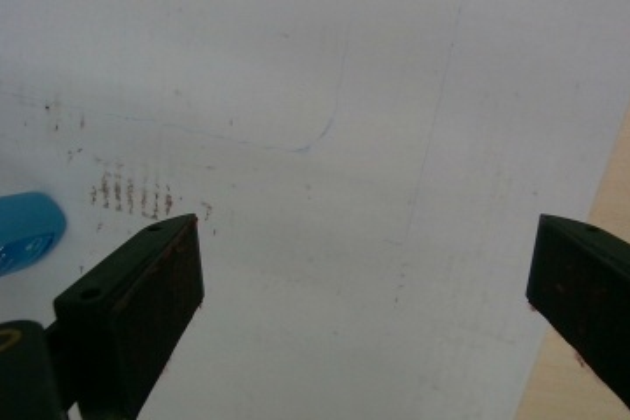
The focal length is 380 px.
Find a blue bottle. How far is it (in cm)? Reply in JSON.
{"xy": [13, 224], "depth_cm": 28.9}
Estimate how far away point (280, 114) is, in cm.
28.7
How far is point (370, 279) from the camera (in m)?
0.305
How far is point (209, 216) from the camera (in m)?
0.311
